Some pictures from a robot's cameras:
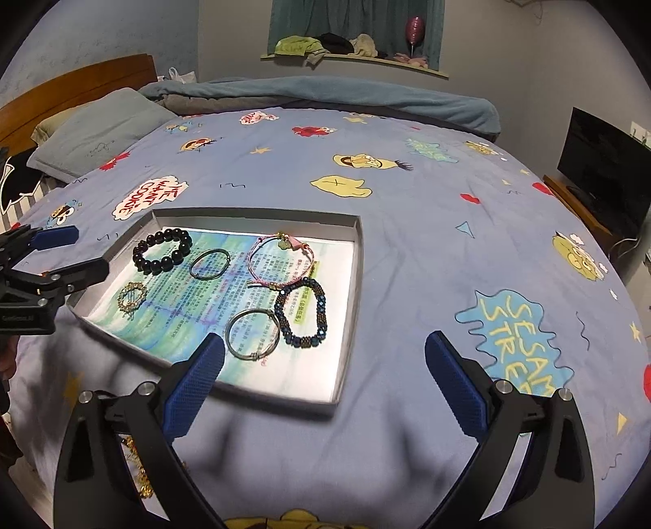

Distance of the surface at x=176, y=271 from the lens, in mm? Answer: Roughly 247 millimeters from the viewpoint.
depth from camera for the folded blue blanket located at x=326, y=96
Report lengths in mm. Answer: Around 907 millimeters.
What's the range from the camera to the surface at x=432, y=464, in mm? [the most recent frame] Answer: The camera is 115 millimeters from the surface at x=432, y=464.
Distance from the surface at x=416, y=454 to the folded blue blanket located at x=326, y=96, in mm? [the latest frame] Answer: approx 1168 millimeters
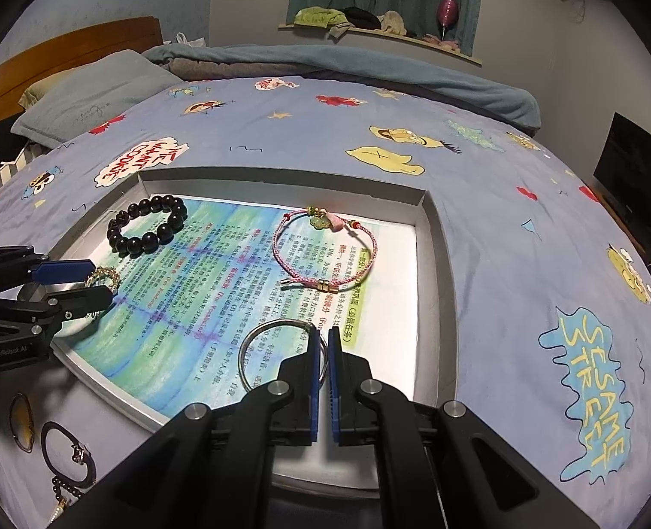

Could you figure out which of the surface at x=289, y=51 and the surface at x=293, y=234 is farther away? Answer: The surface at x=289, y=51 is more distant.
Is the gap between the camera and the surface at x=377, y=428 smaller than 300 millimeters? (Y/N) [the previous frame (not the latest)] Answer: Y
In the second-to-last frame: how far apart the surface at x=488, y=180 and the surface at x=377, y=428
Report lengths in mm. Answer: Roughly 566 millimeters.
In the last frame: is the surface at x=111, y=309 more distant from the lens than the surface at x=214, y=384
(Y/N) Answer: Y
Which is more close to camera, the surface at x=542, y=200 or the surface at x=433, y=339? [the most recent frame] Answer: Should be the surface at x=433, y=339.
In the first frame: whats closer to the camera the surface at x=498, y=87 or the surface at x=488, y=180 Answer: Looks like the surface at x=488, y=180.
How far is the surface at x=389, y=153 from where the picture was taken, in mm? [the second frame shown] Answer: 333 millimeters or so.
